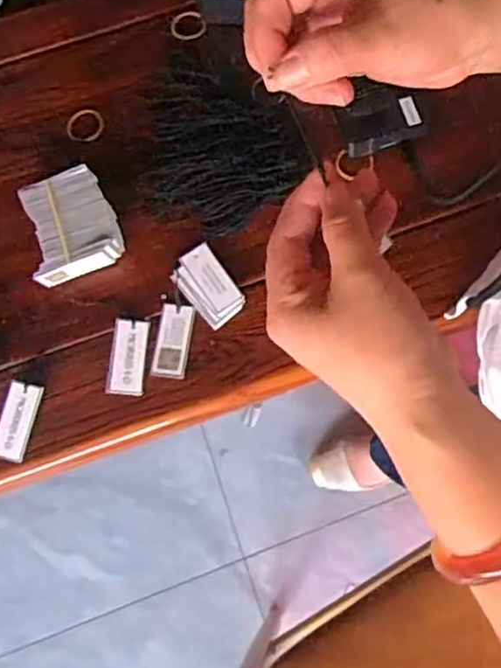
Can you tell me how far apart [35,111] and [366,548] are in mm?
911

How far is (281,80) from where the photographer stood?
11.27 inches

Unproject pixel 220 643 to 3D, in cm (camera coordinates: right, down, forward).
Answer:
(-4.8, 54.6, 127.3)

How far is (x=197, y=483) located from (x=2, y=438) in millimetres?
784

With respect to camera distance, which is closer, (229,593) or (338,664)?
(338,664)

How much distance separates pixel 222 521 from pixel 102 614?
11.68 inches

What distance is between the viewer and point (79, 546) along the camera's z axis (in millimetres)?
1391

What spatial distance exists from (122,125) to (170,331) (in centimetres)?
19.4

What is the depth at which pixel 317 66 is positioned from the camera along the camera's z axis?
0.277m

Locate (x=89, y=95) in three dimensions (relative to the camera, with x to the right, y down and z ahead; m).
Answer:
(-0.145, -0.216, 0.610)

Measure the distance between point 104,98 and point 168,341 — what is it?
234mm

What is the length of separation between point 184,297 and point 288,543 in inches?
31.45

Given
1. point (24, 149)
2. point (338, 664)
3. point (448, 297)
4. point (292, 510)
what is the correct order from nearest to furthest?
1. point (448, 297)
2. point (24, 149)
3. point (338, 664)
4. point (292, 510)

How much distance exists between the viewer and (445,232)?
21.32 inches

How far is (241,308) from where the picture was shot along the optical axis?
548mm

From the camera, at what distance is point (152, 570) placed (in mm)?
1336

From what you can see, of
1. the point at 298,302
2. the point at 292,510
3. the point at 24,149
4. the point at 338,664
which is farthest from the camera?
the point at 292,510

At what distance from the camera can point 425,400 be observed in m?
0.271

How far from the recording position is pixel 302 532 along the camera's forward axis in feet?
4.066

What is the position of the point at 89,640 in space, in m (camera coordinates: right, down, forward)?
(-0.294, 0.564, 1.355)

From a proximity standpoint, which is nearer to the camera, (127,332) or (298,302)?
(298,302)

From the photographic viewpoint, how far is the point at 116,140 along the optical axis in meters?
0.594

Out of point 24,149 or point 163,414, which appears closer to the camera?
point 163,414
